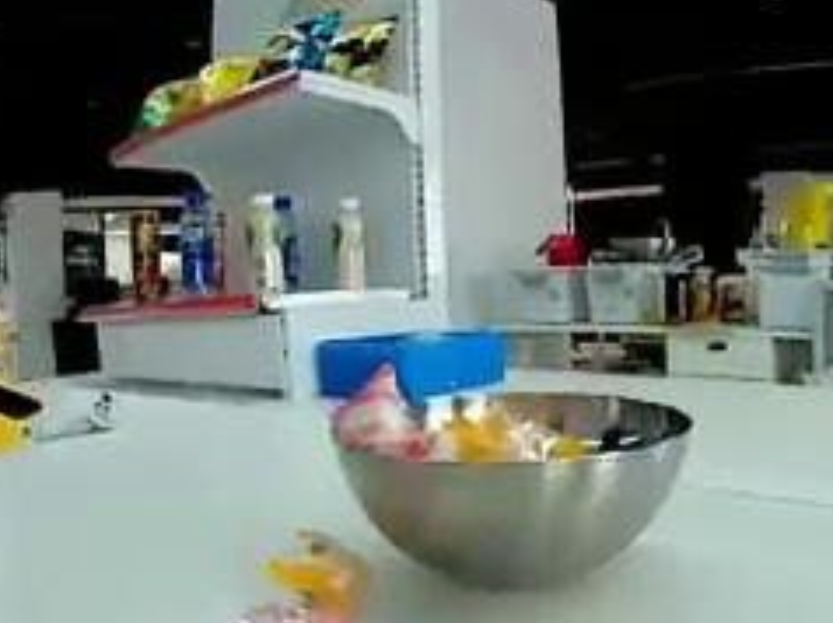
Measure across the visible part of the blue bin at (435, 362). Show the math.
Real size ≈ 30.7 cm
Edges: (320, 371), (505, 359)
Size in pixels = √((505 − 320)² + (371 − 359)²) = 185 px
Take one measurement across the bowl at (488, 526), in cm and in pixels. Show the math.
Real size ≈ 15.6 cm
Edges: (355, 490), (670, 490)
Size in pixels = 670 − 355 = 315 px
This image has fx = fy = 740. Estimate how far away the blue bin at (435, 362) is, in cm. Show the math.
Distance = focal length × real size ÷ size in pixels = 740 × 30.7 ÷ 185 = 122.8 cm
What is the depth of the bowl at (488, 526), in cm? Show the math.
Distance = focal length × real size ÷ size in pixels = 740 × 15.6 ÷ 315 = 36.6 cm
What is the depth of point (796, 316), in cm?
225.7
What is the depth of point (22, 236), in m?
6.536
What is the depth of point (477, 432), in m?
0.387
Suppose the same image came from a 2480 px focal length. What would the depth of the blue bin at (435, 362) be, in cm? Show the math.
Distance = focal length × real size ÷ size in pixels = 2480 × 30.7 ÷ 185 = 411.5 cm
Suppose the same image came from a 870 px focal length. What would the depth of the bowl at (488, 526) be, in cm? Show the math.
Distance = focal length × real size ÷ size in pixels = 870 × 15.6 ÷ 315 = 43.1 cm
